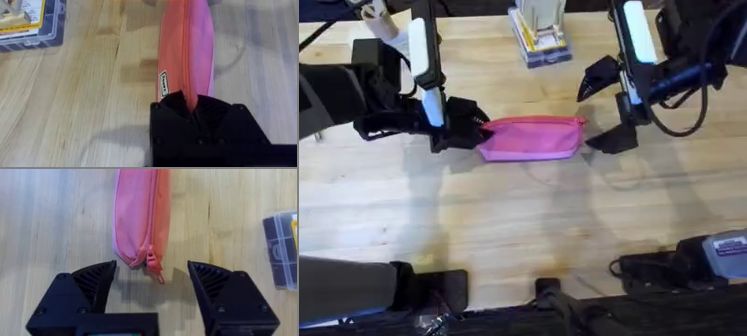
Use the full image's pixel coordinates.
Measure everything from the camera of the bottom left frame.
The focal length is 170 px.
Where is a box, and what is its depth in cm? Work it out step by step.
Pixel: (283, 248)
Edges: (279, 212), (279, 288)
Size in the image = 288 - 212 = 76 px
True size ≈ 13.5 cm
Distance = focal length × true size / size in the image = 170 × 13.5 / 76 = 30.2 cm
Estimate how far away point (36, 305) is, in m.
0.250
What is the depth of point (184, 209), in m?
0.294
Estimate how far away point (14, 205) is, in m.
0.254
